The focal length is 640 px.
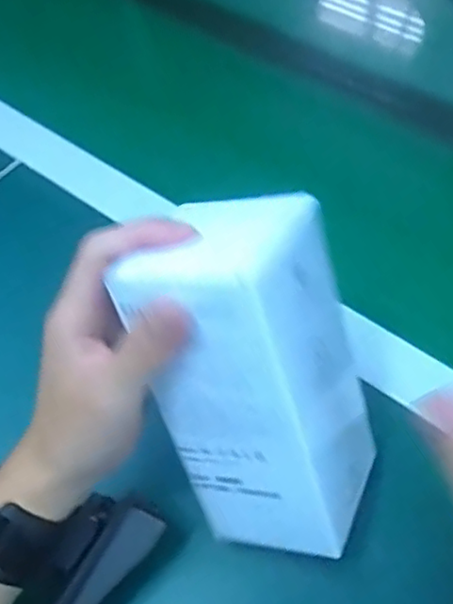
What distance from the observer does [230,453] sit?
30.5 centimetres

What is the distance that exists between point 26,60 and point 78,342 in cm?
85.3

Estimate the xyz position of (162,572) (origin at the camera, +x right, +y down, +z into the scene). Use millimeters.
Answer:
(-35, 153, 374)

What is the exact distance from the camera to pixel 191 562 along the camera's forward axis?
37.6 cm

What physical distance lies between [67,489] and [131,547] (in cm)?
5.7

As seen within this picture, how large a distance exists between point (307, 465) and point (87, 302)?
12.2cm

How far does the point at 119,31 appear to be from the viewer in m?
0.903

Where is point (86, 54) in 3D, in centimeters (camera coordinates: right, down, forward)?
(-20.6, -36.9, 96.2)

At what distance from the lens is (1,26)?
97.2 cm

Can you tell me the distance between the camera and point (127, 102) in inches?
39.31

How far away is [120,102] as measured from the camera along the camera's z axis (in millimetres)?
1006

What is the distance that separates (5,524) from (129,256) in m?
0.138

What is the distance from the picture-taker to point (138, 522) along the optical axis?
33.9 centimetres

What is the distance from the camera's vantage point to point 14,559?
1.028ft

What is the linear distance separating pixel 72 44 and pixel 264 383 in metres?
0.842

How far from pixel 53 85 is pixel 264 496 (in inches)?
34.90

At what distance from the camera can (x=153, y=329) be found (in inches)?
10.63

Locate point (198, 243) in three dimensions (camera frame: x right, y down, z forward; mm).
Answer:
(-11, -25, 279)
